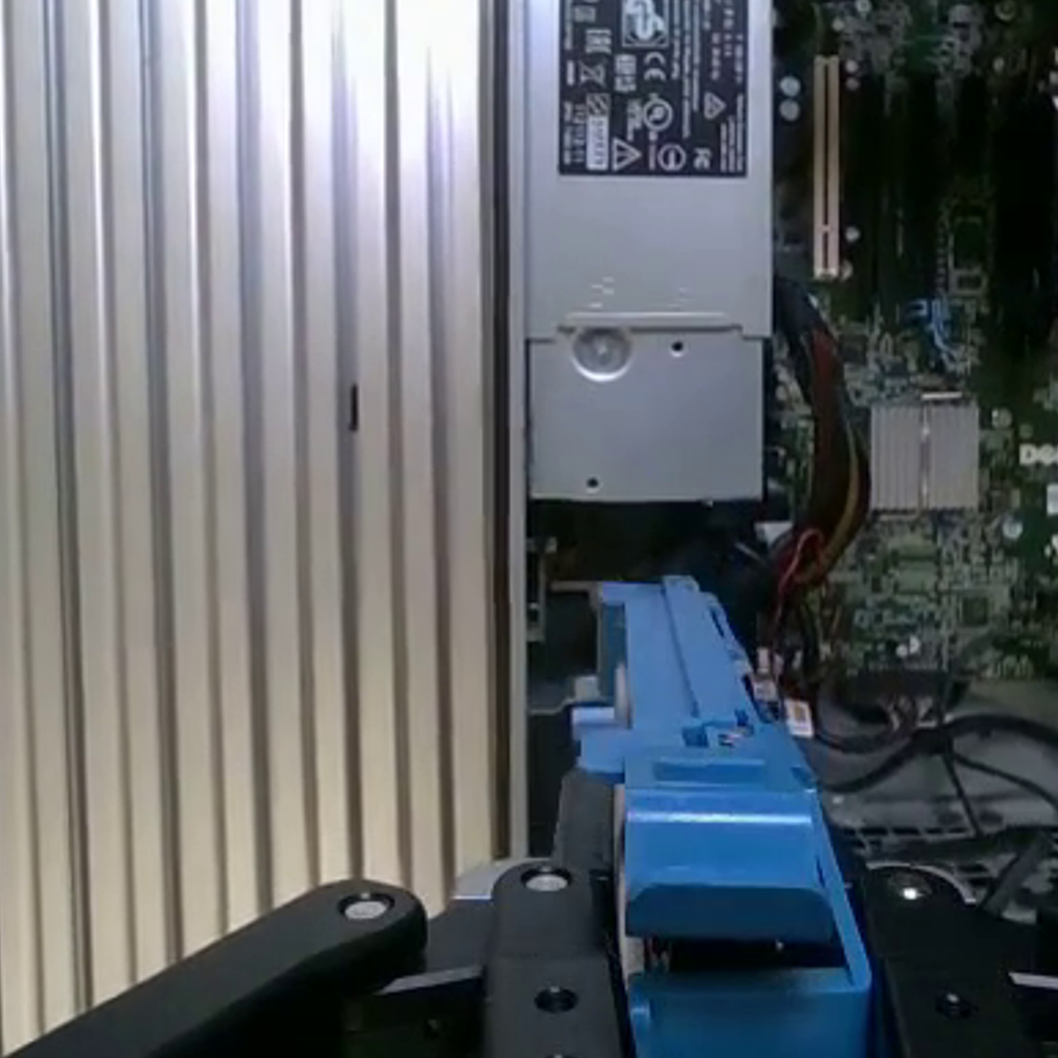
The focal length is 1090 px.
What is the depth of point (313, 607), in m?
0.472
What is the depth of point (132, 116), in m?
0.461
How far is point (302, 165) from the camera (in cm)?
46.5
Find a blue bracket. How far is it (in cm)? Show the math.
Position in the image: (727, 853)
Endpoints: (621, 862), (822, 822)
Span in the image = sqrt((822 - 621)^2 + (862 - 822)^2) = 205 px
Real span: about 2.2 cm
Distance = focal length * real span / span in the image = 1090 * 2.2 / 205 = 11.7 cm
